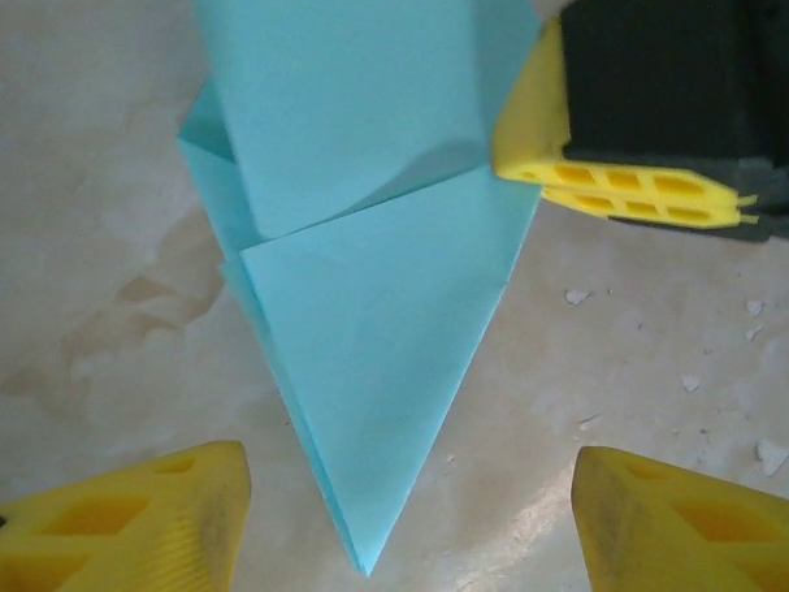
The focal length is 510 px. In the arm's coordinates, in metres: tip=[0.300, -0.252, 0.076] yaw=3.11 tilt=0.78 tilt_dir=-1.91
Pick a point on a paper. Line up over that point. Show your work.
Paper: pixel (371, 233)
Going straight down, the gripper lands at: (362, 459)
Error right in the image: about -0.002 m
Error up in the image: about 0.059 m
Image right, in the arm's axes = (cos(yaw), sin(yaw)) = (cos(3.11), sin(3.11)) = (-1.000, 0.032)
Image up, in the arm's axes = (-sin(yaw), cos(yaw)) = (-0.032, -1.000)
Move = error right * image right + error up * image up = -0.002 * (-1.000, 0.032) + 0.059 * (-0.032, -1.000) = (0.000, -0.059) m
Goal = tip + move = (0.300, -0.252) + (0.000, -0.059) = (0.300, -0.311) m
Distance to move = sqrt(0.000^2 + (-0.059)^2) = 0.059 m
Lined up before moving (within 0.02 m)? 0.059 >= 0.02, so no
